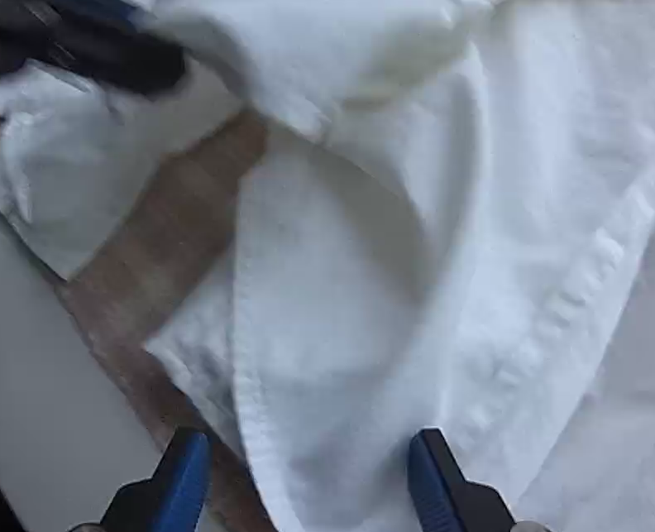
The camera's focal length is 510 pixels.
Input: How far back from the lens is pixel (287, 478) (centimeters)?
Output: Around 12.6 cm.
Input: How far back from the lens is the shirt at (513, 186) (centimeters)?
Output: Around 14.9 cm.
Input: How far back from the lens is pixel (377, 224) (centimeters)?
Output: Around 14.4 cm.
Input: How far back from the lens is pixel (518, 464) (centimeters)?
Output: Around 11.9 cm.
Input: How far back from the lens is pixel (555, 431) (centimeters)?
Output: Around 12.4 cm.
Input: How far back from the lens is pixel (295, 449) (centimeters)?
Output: Around 12.7 cm.
